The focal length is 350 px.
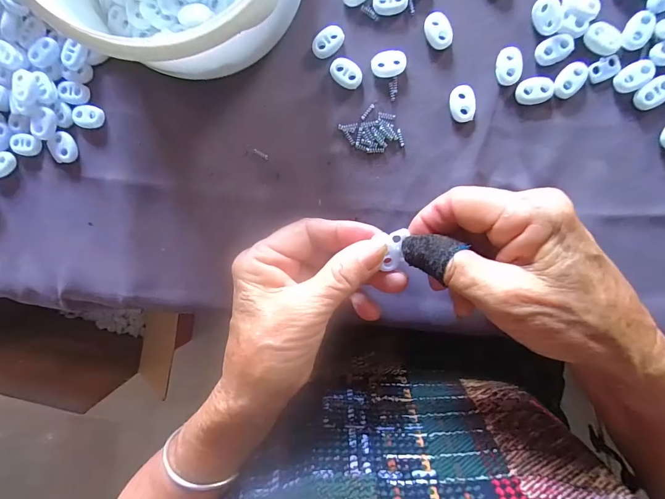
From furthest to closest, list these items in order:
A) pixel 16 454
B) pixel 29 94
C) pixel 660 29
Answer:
pixel 16 454 > pixel 29 94 > pixel 660 29

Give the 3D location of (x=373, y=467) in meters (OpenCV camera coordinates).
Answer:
(0.023, 0.121, 0.197)

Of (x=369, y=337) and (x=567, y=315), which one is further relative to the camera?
(x=369, y=337)

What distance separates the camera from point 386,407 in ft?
0.786

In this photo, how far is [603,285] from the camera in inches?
5.82

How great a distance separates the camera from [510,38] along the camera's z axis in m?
0.227

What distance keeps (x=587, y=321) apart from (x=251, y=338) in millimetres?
153

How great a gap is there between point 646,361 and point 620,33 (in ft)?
0.646

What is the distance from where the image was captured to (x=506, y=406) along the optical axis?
0.765 feet

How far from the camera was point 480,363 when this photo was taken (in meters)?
0.332

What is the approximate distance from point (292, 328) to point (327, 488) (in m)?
0.086

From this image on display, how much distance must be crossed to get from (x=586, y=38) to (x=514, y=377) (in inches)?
10.80

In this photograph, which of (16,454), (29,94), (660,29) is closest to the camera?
(660,29)

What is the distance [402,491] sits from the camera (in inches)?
7.20

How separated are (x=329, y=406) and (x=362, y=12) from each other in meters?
0.263

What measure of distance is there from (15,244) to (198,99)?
18.0 centimetres

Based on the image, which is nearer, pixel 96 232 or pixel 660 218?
pixel 660 218

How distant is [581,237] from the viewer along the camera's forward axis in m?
0.149

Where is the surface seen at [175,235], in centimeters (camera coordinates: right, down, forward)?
(-11.4, -1.0, 25.7)

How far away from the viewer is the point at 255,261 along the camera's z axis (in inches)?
7.75

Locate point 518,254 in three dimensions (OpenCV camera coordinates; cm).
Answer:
(8.5, 0.2, 16.1)

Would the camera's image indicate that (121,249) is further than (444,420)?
Yes

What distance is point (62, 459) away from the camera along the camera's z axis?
4.440 ft
